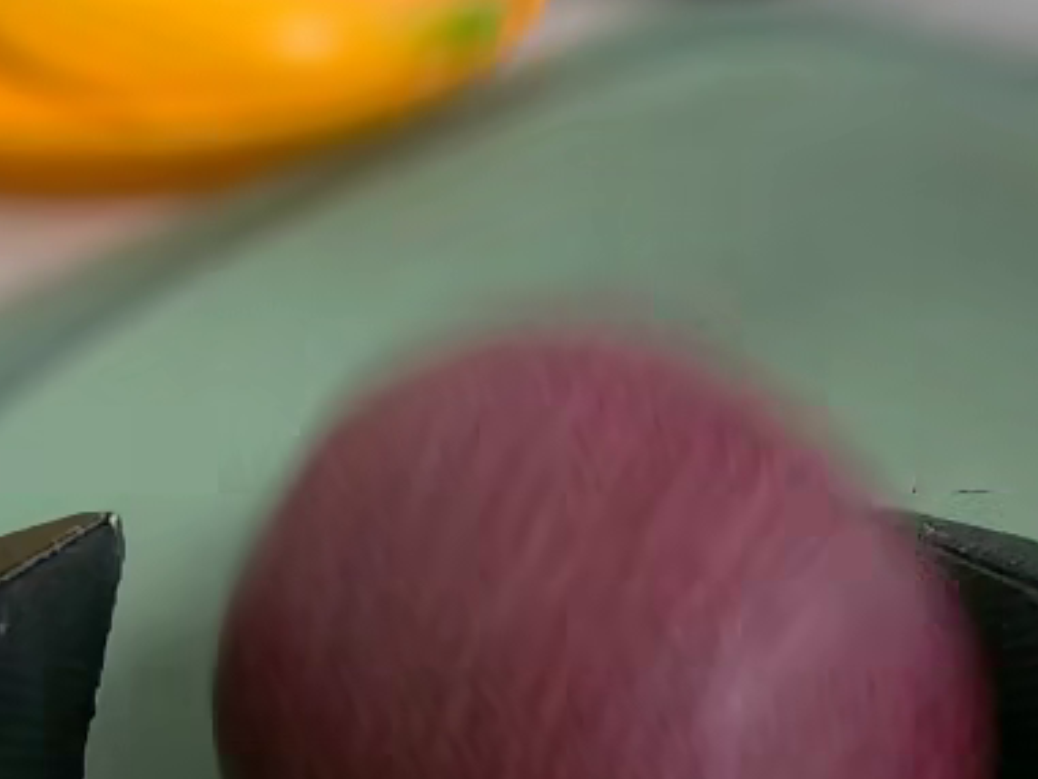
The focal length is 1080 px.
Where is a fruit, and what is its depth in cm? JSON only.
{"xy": [606, 720], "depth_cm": 6.3}
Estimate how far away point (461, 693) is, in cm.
6.5
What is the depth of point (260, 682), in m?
0.072
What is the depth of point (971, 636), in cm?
8.2
